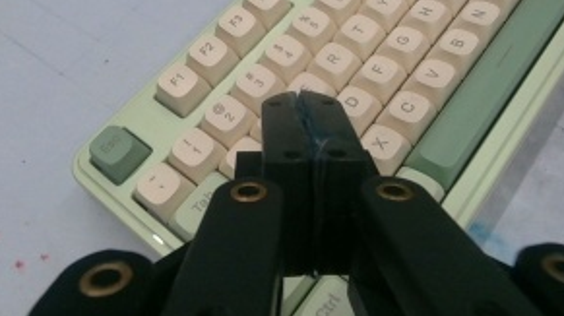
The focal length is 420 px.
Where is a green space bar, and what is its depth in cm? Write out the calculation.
Location: (444, 150)
Opposite edges: (480, 61), (516, 87)
Size in the image = √((516 − 480)² + (87 − 61)²) = 44 px
Real size ≈ 1.7 cm
Distance from the camera = focal length × real size ÷ size in the image = 420 × 1.7 ÷ 44 = 16.2 cm
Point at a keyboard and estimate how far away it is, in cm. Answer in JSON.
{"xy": [425, 20], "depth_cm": 17.8}
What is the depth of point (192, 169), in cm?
15.9
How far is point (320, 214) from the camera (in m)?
0.087
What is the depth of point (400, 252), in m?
0.064
